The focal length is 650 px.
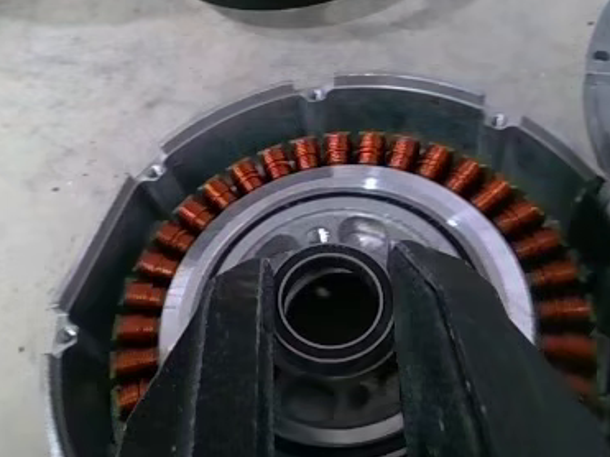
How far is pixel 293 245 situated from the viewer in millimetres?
112

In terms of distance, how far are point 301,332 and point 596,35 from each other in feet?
0.252

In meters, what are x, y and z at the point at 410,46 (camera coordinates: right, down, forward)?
(0.027, -0.047, 0.169)

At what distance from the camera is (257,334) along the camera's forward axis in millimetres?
72

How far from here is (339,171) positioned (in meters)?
0.118

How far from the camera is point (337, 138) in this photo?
0.124 metres

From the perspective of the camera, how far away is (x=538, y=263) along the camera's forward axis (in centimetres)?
10.7

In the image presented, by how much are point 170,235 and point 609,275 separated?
74mm

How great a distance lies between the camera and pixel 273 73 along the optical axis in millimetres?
172

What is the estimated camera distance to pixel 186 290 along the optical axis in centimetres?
11.0

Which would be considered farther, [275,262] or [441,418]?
[275,262]

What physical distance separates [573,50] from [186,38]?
103 mm

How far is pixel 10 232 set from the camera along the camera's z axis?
0.157m

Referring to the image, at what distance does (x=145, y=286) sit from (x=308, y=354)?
1.34 inches

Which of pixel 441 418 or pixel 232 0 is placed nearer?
pixel 441 418

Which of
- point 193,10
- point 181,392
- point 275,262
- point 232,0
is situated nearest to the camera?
point 181,392

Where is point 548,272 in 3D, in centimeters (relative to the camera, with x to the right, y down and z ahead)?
(3.9, 0.7, 10.5)

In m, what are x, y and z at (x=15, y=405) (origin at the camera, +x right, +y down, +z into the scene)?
(-0.061, 0.037, 0.133)

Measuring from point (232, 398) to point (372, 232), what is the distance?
0.175 ft

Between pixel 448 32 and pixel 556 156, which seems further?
pixel 448 32

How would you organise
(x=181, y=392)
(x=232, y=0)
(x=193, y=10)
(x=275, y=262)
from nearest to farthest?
(x=181, y=392)
(x=275, y=262)
(x=232, y=0)
(x=193, y=10)

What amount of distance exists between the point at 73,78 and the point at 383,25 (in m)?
0.089

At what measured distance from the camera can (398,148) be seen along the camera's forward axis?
0.399 ft
